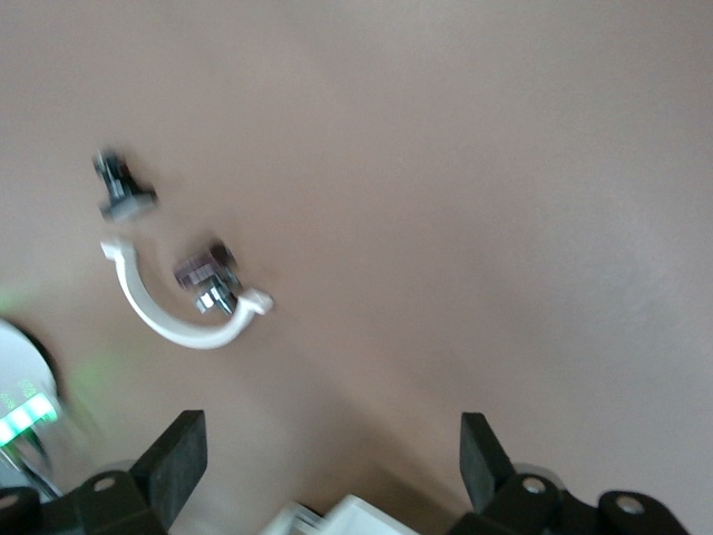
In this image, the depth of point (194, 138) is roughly 16.7 in.
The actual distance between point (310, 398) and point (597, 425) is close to 12.6 in.
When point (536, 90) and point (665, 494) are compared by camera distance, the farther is point (665, 494).
